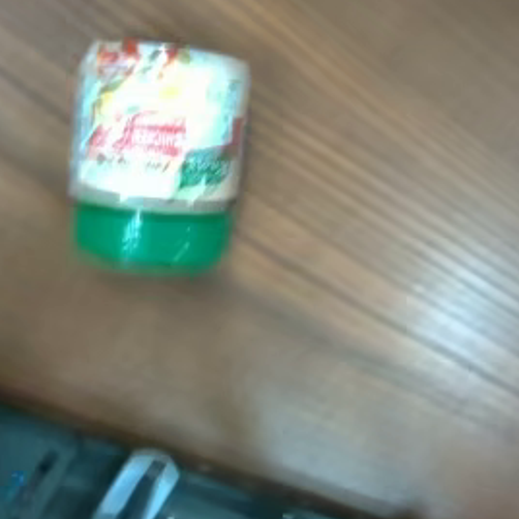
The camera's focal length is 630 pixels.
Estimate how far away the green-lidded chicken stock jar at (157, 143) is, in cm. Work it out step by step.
True size ≈ 8.7 cm
Edge pixels: (146, 272), (166, 43)
Size in pixels = √((166 - 146)² + (272 - 43)²) = 230 px
Distance = focal length × true size / size in pixels = 630 × 8.7 / 230 = 23.8 cm
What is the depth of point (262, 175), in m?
0.320
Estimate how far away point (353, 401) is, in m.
0.360
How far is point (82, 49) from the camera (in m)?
0.282
